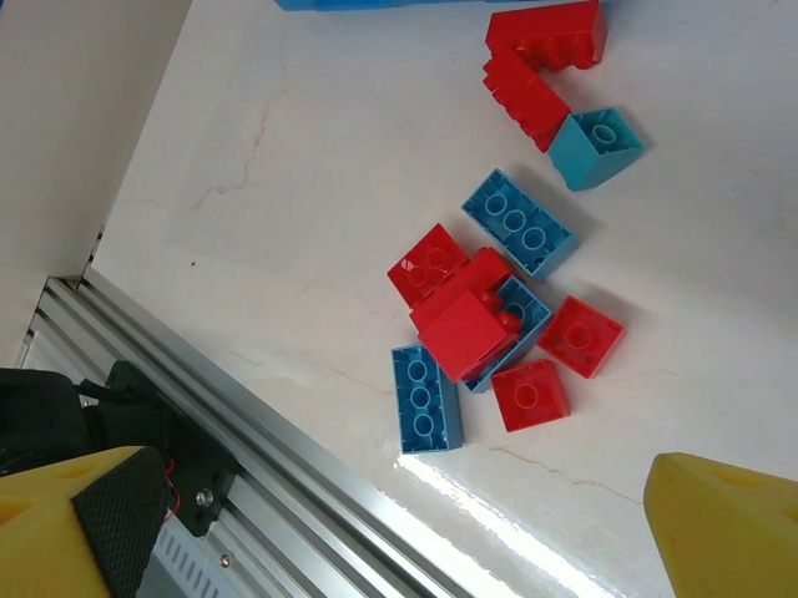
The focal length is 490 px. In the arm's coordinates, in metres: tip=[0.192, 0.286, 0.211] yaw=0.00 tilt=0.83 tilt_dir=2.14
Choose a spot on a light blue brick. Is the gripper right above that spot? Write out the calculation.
Light blue brick: pixel (594, 146)
Spot straight below the gripper: (589, 430)
Gap right in the picture ~ 0.017 m
Gap up in the picture ~ 0.150 m
Picture right, in the arm's axes = (cos(yaw), sin(yaw)) = (cos(0.00), sin(0.00)) = (1.000, 0.000)
Picture up, in the arm's axes = (-sin(yaw), cos(yaw)) = (0.000, 1.000)
Move = gap right * picture right + gap up * picture up = 0.017 * (1.000, 0.000) + 0.150 * (0.000, 1.000) = (0.017, 0.150) m
Goal = tip + move = (0.192, 0.286) + (0.017, 0.150) = (0.209, 0.436) m
Distance to move = sqrt(0.017**2 + 0.150**2) = 0.151 m
Lined up (within 0.02 m)? 0.151 >= 0.02, so no
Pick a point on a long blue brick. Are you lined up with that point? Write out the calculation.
Long blue brick: pixel (428, 404)
Spot straight below the gripper: (589, 430)
Gap right in the picture ~ -0.086 m
Gap up in the picture ~ 0.013 m
Picture right, in the arm's axes = (cos(yaw), sin(yaw)) = (cos(0.00), sin(0.00)) = (1.000, 0.000)
Picture up, in the arm's axes = (-sin(yaw), cos(yaw)) = (0.000, 1.000)
Move = gap right * picture right + gap up * picture up = -0.086 * (1.000, 0.000) + 0.013 * (0.000, 1.000) = (-0.086, 0.013) m
Goal = tip + move = (0.192, 0.286) + (-0.086, 0.013) = (0.106, 0.299) m
Distance to move = sqrt((-0.086)**2 + 0.013**2) = 0.087 m
Lined up (within 0.02 m)? 0.087 >= 0.02, so no
